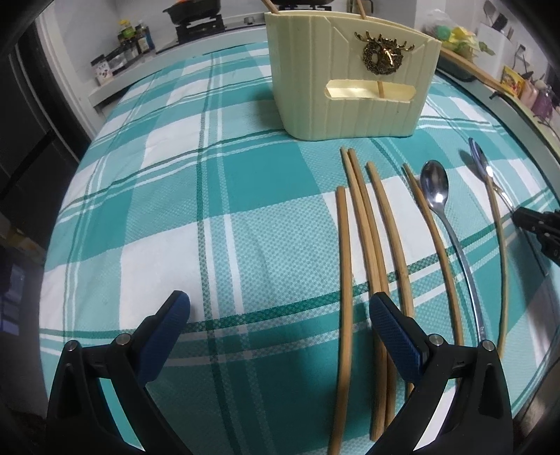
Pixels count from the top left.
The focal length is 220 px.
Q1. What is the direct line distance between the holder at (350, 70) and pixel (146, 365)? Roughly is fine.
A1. 22 centimetres.

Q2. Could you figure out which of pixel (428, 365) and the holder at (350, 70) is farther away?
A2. The holder at (350, 70).

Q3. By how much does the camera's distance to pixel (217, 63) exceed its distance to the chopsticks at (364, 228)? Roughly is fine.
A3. 24 centimetres.

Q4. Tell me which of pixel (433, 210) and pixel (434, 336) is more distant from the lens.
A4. Pixel (433, 210).

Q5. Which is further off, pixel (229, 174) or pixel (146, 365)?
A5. Pixel (229, 174).

